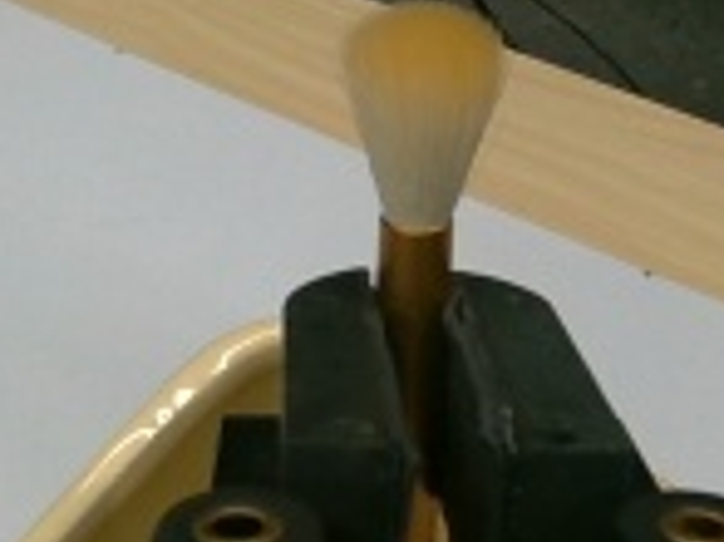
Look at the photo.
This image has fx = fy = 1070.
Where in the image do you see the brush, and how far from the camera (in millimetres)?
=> (416,169), 93mm
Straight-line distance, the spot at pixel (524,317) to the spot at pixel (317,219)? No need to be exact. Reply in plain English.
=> The distance of the spot at pixel (524,317) from the spot at pixel (317,219) is about 232mm.
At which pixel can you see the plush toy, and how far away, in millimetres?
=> No plush toy in view, so I can't say.
